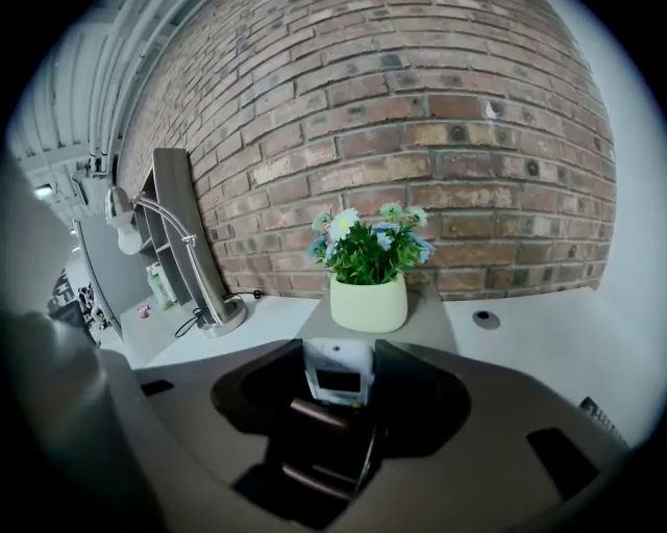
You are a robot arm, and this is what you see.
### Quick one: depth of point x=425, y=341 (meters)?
0.188 m

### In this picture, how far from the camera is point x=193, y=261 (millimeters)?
314 mm

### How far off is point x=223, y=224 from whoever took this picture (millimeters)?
445 mm

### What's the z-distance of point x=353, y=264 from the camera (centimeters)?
19.6 cm

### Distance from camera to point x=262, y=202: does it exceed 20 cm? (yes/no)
yes

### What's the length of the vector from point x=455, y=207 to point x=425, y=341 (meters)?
0.246 m

